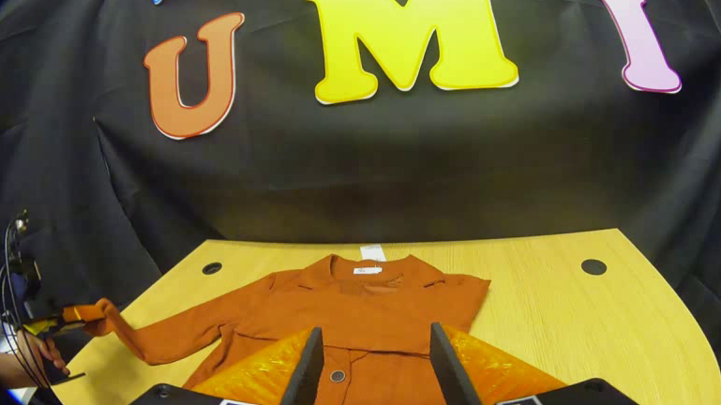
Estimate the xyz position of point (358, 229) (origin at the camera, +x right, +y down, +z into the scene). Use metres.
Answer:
(-0.004, 0.068, 0.671)

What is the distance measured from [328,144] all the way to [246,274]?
37.9cm

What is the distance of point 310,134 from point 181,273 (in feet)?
1.739

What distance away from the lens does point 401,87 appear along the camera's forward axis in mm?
478

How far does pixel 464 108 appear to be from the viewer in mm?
470

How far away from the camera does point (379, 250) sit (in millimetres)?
660

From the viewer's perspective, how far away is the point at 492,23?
1.284ft

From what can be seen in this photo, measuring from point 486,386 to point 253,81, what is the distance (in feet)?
2.085

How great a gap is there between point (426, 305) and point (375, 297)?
0.085m

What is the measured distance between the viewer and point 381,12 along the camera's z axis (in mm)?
429

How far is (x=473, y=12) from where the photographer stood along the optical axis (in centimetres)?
39.0

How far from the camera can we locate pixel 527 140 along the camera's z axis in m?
0.470

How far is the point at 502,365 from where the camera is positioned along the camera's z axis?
9.2 centimetres

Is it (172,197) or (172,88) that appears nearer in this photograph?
(172,88)

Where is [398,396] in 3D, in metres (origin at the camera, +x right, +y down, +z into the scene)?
(0.043, 0.266, 0.290)

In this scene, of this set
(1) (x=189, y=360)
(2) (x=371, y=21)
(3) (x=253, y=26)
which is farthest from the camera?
(3) (x=253, y=26)

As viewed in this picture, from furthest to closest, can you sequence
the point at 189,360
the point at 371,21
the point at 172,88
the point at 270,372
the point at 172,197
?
the point at 172,197 > the point at 172,88 > the point at 371,21 > the point at 189,360 > the point at 270,372

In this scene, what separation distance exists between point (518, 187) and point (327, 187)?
0.385 m

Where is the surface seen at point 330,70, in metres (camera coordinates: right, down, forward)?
(-0.057, -0.270, 0.494)

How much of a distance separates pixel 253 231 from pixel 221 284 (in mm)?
195

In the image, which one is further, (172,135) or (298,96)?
(172,135)

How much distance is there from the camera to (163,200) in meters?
0.745

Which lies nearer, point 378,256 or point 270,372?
point 270,372
